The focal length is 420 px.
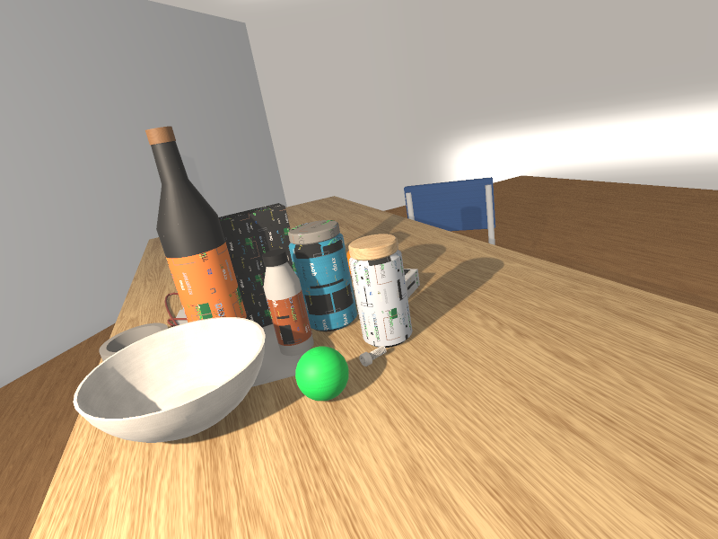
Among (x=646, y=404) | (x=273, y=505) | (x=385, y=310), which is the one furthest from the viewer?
(x=385, y=310)

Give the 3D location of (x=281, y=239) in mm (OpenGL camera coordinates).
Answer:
(-115, 44, -619)

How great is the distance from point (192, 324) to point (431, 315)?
1.045 ft

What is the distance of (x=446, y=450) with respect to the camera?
356mm

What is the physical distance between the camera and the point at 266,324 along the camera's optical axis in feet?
2.108

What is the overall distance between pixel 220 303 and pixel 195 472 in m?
0.216

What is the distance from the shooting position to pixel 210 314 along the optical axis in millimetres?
541

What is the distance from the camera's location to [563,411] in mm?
375

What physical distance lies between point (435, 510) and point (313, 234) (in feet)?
1.137

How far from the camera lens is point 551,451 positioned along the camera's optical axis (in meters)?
0.337

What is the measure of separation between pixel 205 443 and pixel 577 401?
1.178 feet

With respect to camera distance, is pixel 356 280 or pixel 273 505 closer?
pixel 273 505

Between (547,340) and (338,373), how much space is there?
246mm

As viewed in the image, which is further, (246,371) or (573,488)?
(246,371)

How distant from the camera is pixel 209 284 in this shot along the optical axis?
530mm

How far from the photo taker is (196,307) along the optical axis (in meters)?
0.537

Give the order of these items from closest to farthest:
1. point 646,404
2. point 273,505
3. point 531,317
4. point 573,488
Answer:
point 573,488
point 273,505
point 646,404
point 531,317

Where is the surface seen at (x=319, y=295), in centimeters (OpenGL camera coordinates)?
(-5.4, -3.5, -57.1)

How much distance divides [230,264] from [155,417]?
0.782 ft

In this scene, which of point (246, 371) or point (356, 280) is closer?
point (246, 371)

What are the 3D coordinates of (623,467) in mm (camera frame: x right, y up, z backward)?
(197, -147, -312)

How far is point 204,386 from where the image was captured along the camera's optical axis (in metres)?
0.504

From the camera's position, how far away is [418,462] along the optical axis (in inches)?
13.75
